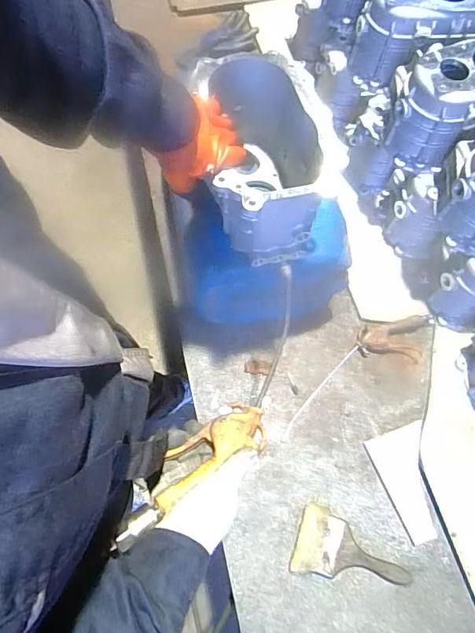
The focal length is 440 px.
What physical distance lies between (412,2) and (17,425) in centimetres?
93.2

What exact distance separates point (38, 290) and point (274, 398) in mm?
700

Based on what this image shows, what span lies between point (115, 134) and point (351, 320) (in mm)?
632

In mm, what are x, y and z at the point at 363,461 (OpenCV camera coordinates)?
(231, 266, 808)

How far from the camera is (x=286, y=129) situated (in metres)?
0.681

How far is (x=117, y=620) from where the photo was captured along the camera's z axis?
30.8 cm

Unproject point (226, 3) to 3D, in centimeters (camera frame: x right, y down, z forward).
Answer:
(-3.1, -84.1, 118.5)

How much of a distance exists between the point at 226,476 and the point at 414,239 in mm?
706

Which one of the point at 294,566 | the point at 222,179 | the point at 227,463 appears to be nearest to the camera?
the point at 227,463

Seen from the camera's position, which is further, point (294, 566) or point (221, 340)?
point (221, 340)

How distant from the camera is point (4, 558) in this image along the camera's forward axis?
17.1 centimetres

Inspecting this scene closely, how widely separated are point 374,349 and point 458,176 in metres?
0.345

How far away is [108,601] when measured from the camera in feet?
1.033

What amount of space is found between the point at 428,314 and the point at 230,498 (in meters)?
0.654

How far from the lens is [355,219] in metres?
0.998

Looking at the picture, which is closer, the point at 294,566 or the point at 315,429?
the point at 294,566

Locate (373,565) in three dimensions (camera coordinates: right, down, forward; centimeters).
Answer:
(22.8, 41.5, 73.7)

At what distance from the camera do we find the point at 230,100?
70.6 cm

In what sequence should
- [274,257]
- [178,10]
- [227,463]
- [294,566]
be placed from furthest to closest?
1. [178,10]
2. [294,566]
3. [274,257]
4. [227,463]

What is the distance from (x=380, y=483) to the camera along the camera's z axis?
793mm

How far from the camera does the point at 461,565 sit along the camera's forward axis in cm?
73.9

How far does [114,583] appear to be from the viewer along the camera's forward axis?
325mm
